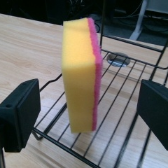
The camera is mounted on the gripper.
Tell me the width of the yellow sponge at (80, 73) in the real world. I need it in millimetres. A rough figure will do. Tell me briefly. Looks like 28mm.
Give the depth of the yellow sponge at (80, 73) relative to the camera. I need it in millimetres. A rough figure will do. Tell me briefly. It's about 110mm away.
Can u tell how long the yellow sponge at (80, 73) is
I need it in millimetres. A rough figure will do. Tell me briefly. Around 121mm long.
